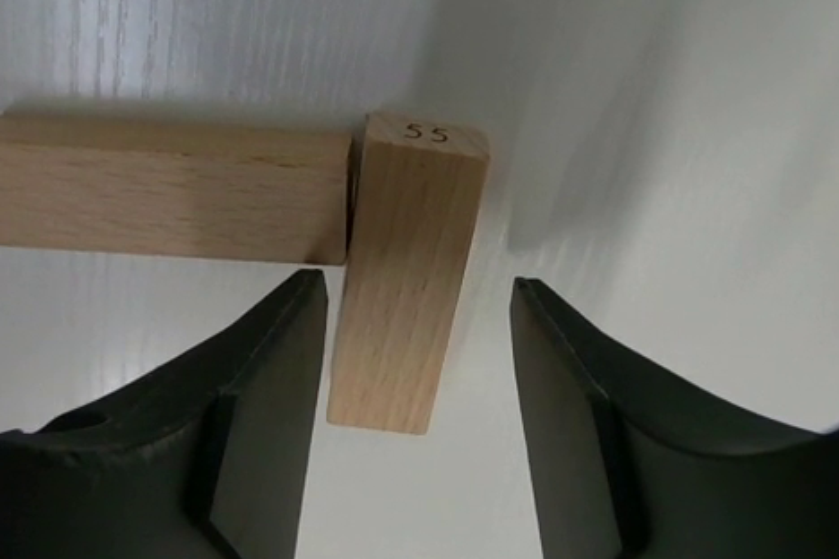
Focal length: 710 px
Does the wood block located at <422, 169> fit in 1 centimetre of space side to side? Answer in JSON. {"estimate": false}
The wood block located at <422, 169> is how far from the camera? I need it in centimeters. Answer in JSON. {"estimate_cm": 13.5}
